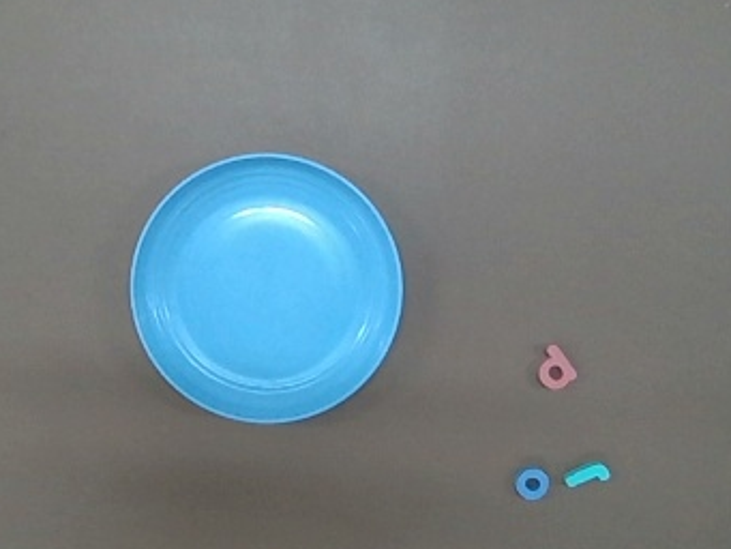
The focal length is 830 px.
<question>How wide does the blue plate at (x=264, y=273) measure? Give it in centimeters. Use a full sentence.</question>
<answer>The blue plate at (x=264, y=273) is approximately 19.7 centimeters in width.</answer>
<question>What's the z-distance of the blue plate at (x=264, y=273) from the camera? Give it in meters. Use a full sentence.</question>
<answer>From the lens, the blue plate at (x=264, y=273) is about 0.625 meters away.</answer>
